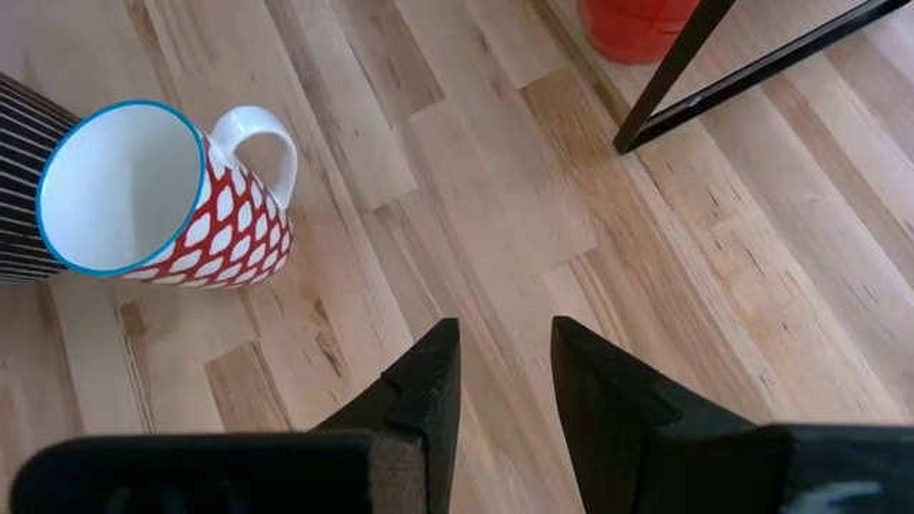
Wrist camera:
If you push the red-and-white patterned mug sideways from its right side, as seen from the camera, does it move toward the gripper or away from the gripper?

away from the gripper

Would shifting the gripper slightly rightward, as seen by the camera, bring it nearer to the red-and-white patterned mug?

no

